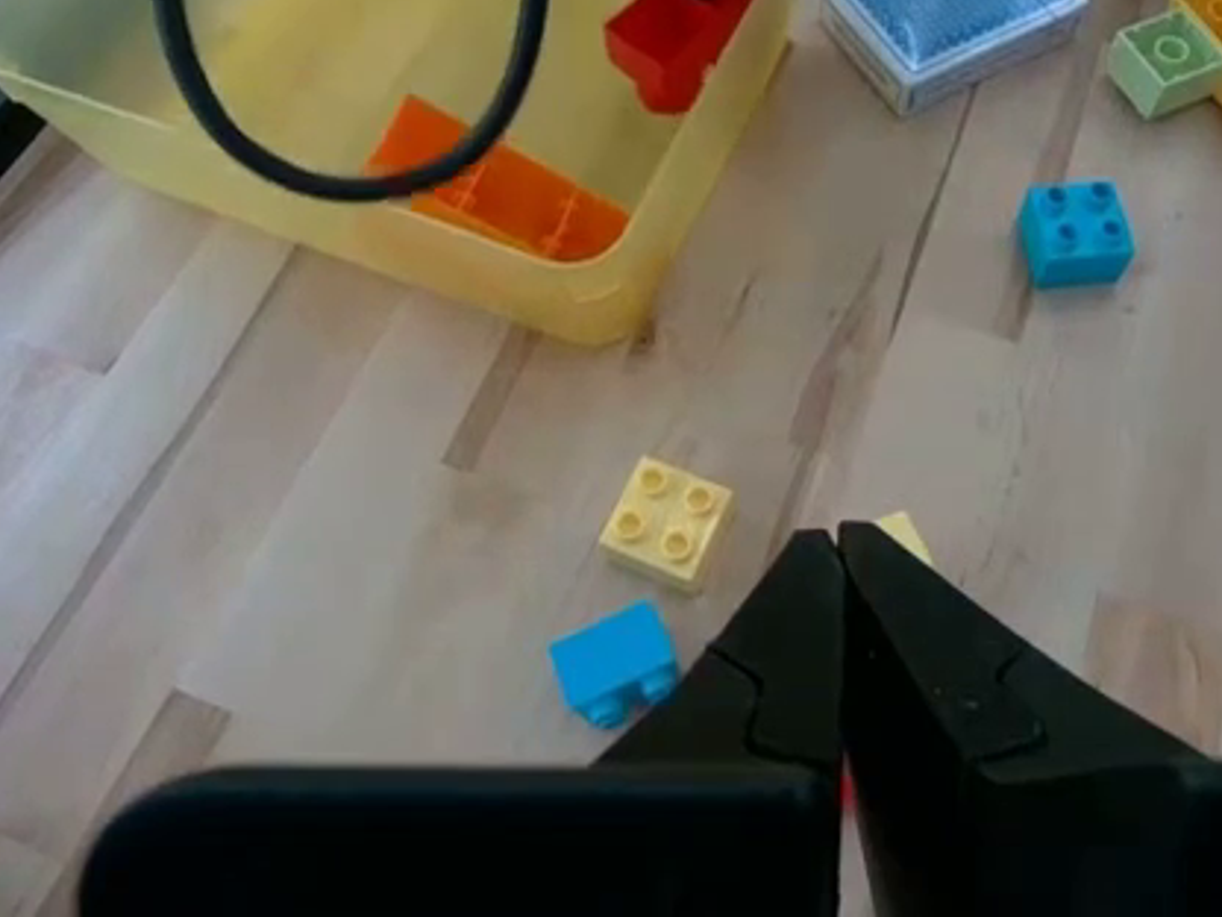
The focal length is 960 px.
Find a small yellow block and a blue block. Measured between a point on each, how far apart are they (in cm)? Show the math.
Small yellow block: at (671, 506), depth ≈ 29.7 cm
Blue block: at (612, 662), depth ≈ 26.4 cm
Difference across the image ≈ 4.2 cm
Depth difference = 29.7 − 26.4 = 3.3 cm
Total distance = √(difference across the image² + depth difference²) = √(4.2² + 3.3²) = 5.3 cm
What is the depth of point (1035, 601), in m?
0.302
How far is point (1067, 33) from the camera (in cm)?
39.8
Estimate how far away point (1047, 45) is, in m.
0.396
